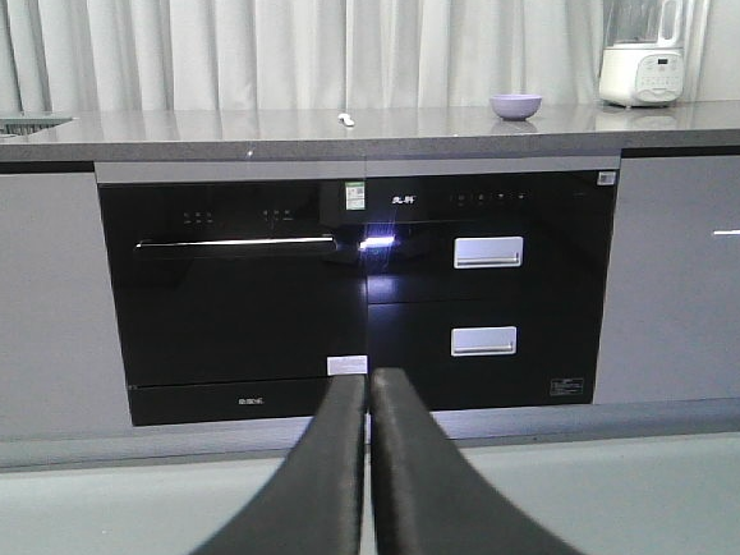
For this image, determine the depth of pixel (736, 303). I'd say 161.1 centimeters.
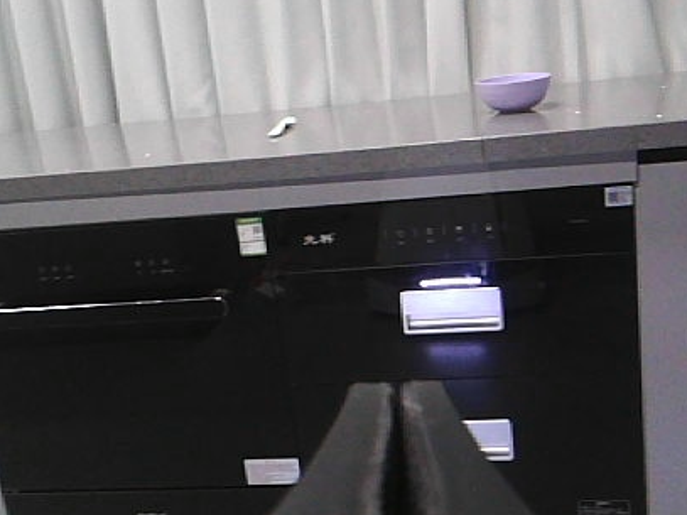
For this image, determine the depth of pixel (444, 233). I'd say 131.2 centimeters.
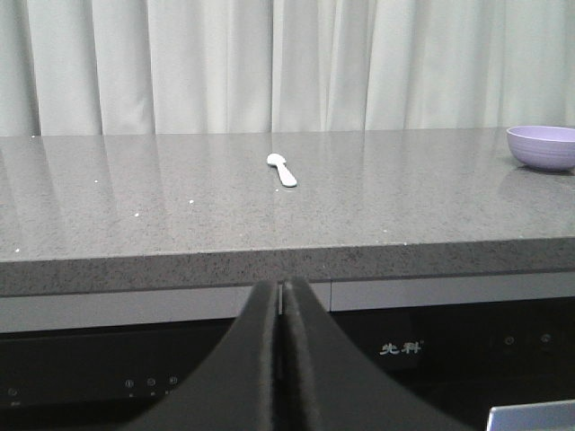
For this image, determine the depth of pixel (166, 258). I'd say 45.5 centimeters.
